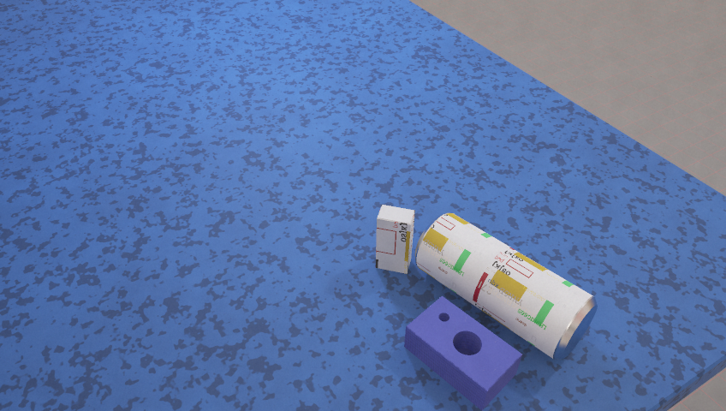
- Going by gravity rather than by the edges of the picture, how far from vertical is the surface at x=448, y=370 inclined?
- 0 degrees.
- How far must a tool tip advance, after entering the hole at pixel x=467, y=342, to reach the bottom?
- 2 cm.
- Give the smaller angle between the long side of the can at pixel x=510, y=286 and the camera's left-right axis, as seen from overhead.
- 44 degrees.
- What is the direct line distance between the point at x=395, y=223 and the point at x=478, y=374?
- 13 cm.
